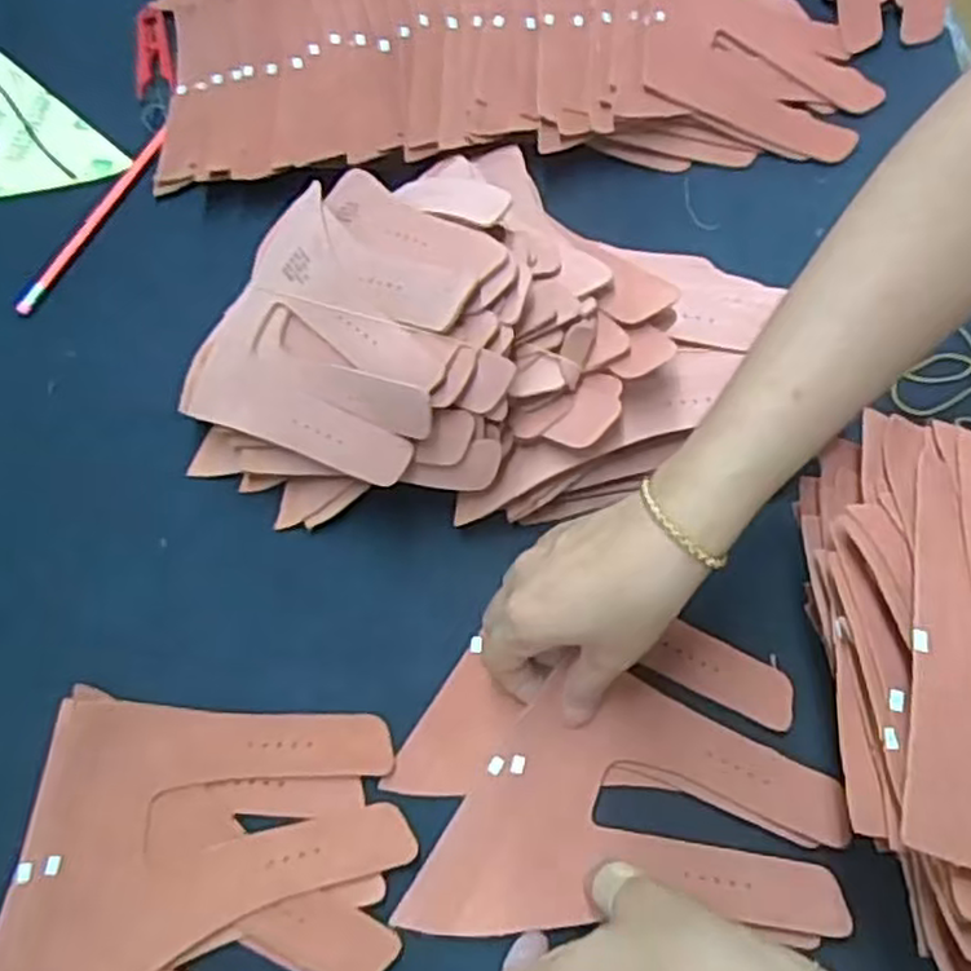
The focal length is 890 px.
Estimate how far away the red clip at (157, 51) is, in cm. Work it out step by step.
Endpoints: (144, 7), (147, 94)
Physical size ≈ 6.1 cm
Apparent size = √((147 − 144)² + (94 − 7)²) = 87 px
Distance = focal length × physical size ÷ apparent size = 890 × 6.1 ÷ 87 = 62.4 cm
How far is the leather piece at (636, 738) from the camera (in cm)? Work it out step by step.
Endpoints: (382, 782), (839, 782)
Physical size ≈ 22.0 cm
Apparent size = 839 − 382 = 457 px
Distance = focal length × physical size ÷ apparent size = 890 × 22.0 ÷ 457 = 42.8 cm
